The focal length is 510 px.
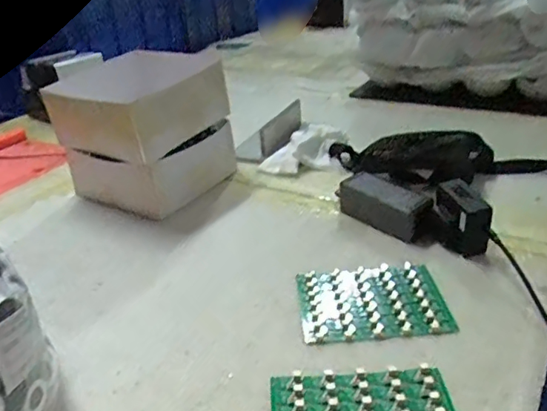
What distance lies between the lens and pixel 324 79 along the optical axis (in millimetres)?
1344

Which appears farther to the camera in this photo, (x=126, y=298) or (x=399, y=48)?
(x=399, y=48)

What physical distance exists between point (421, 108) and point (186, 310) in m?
0.747

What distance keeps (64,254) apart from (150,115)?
22.0 cm

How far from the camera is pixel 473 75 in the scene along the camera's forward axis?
1.091 metres

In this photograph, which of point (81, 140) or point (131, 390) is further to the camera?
point (81, 140)

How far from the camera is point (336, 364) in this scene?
50.4 centimetres

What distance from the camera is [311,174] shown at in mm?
849

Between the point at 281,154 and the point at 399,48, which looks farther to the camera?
the point at 399,48

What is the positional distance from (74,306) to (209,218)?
0.228 m

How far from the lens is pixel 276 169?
853 millimetres

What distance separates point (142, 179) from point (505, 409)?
52.7cm

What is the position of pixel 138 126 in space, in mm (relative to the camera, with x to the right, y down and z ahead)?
(-180, -105, 679)

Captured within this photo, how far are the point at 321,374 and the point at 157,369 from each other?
15.5 centimetres

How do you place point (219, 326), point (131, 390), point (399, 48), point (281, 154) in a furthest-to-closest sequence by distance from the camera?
point (399, 48) > point (281, 154) > point (219, 326) > point (131, 390)

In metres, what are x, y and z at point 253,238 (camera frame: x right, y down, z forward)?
(-0.027, 0.043, 0.674)

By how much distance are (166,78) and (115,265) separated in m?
0.455

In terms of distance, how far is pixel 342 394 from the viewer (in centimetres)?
46.3

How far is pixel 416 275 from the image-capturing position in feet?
2.010

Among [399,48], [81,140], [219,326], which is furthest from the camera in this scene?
[399,48]

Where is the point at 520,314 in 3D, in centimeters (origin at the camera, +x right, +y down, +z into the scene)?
(26.8, 11.8, 55.4)

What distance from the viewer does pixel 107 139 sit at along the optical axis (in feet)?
2.390

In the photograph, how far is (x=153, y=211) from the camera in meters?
0.750
